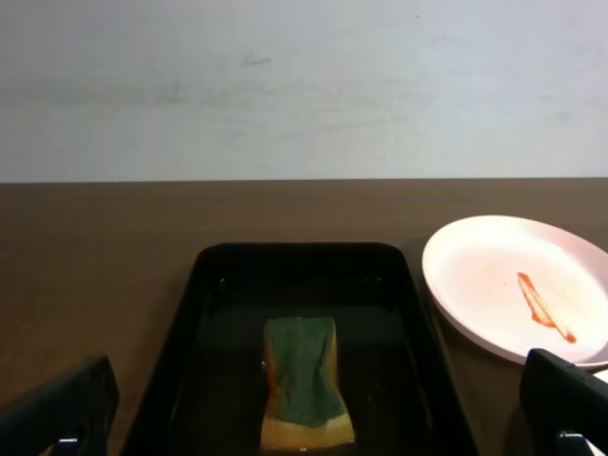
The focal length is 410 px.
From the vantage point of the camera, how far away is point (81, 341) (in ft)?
1.121

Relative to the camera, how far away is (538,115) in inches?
23.65

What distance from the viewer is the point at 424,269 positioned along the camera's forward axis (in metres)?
0.367

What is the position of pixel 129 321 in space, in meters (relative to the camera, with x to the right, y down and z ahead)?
(-0.151, 0.081, 0.362)

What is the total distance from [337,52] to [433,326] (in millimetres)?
406

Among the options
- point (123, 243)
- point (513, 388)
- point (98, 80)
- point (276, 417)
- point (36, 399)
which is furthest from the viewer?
point (98, 80)

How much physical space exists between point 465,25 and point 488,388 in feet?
1.542

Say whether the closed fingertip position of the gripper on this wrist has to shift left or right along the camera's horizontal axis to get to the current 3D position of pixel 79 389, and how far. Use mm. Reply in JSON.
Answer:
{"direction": "left", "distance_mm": 49}

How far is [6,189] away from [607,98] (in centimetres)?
89.0

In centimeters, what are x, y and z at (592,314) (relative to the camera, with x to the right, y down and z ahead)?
(25.2, 7.6, 34.5)

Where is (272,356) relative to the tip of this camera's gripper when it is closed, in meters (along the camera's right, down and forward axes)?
(-0.025, 0.056, 0.192)

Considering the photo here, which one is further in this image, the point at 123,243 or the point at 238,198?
the point at 238,198

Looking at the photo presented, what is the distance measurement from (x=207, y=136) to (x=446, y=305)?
423 millimetres

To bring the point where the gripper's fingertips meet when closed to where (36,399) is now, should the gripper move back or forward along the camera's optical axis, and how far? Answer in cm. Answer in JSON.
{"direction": "back", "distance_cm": 2.0}

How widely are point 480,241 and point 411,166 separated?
0.240 metres

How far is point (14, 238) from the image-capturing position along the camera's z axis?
1.589ft

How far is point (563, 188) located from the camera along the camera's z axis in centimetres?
61.6

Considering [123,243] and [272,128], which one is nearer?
[123,243]

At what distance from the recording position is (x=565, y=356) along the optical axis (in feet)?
1.014

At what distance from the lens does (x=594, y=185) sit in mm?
626

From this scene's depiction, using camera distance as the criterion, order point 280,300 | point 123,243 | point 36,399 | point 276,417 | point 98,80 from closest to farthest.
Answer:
point 36,399 → point 276,417 → point 280,300 → point 123,243 → point 98,80

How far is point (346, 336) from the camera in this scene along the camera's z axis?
1.116 ft

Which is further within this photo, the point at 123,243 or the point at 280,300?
the point at 123,243

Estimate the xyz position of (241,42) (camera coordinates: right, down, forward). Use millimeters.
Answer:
(-83, -247, 549)

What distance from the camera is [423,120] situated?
60.1 centimetres

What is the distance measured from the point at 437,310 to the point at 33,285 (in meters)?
0.385

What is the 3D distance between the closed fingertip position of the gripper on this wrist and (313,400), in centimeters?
17.8
